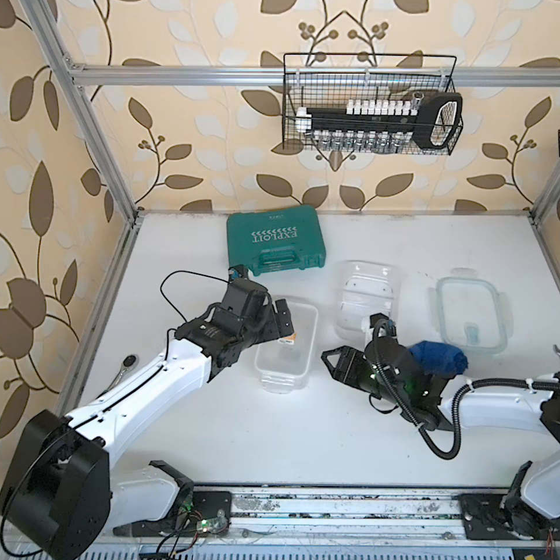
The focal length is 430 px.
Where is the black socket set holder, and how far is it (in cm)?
(435, 120), 85.3 cm
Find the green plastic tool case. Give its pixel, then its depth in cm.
(257, 242), 110.4 cm
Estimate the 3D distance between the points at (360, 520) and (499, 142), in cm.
91.9
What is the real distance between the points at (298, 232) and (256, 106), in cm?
32.5
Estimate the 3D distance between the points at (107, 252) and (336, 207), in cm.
64.9
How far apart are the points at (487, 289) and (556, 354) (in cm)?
20.4
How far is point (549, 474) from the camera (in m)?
0.572
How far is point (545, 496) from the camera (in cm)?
60.0
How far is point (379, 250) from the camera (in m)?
1.155
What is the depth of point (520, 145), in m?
1.098
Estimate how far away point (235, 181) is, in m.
1.187
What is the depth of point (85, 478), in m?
0.401
